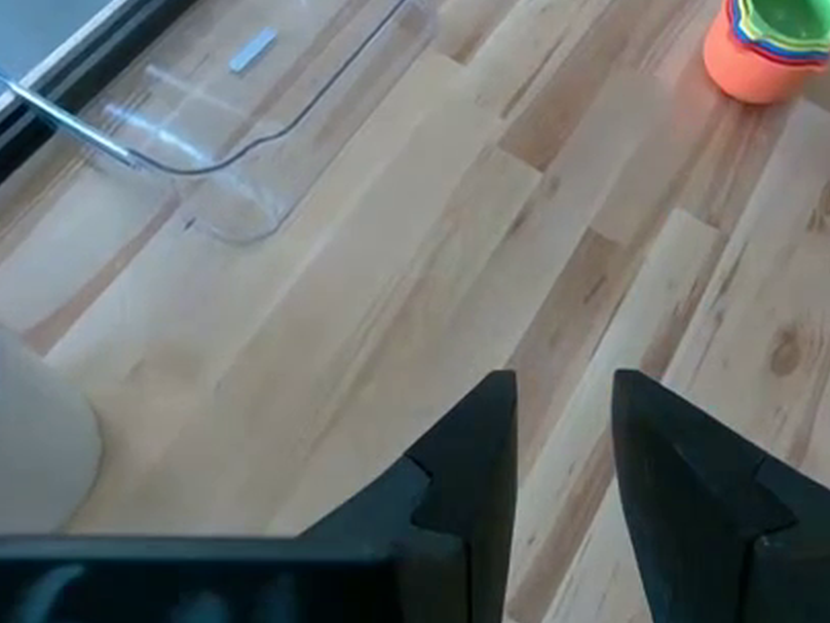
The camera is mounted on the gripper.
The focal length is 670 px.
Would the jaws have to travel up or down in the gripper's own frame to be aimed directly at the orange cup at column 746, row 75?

Up

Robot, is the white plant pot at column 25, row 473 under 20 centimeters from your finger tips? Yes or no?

No

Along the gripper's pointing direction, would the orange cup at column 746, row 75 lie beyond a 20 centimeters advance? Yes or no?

Yes

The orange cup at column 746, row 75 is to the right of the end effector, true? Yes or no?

Yes

